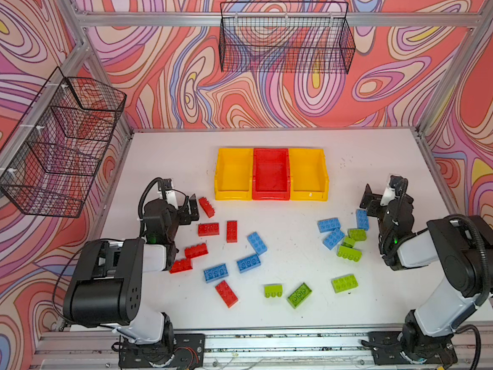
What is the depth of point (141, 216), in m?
0.72
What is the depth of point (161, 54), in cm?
104.3
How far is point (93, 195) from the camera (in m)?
1.03
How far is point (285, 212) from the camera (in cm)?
99.2
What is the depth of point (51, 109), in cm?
76.9
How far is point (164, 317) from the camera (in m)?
0.67
